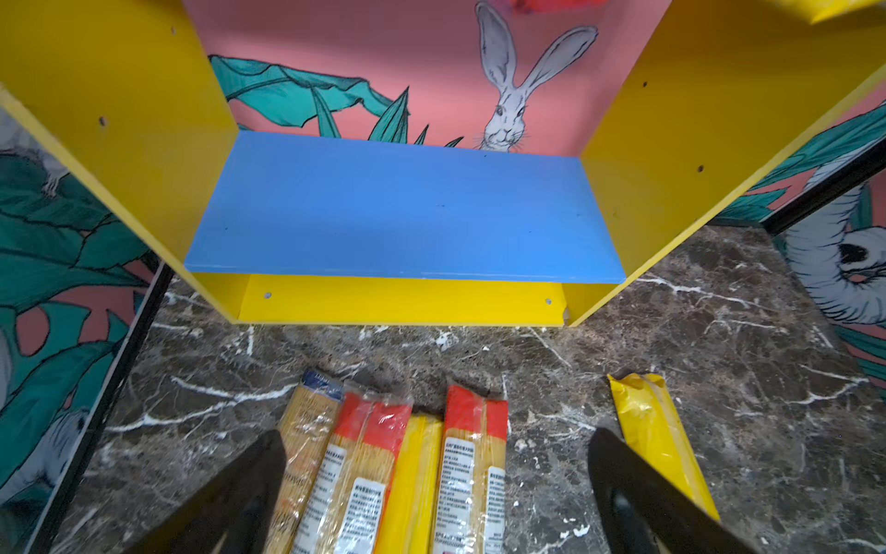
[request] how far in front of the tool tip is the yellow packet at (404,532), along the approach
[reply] 0.106 m
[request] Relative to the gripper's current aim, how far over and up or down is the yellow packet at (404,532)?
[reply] Left: 0.031 m, down: 0.277 m
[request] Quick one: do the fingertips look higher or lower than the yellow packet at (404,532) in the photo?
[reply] Higher
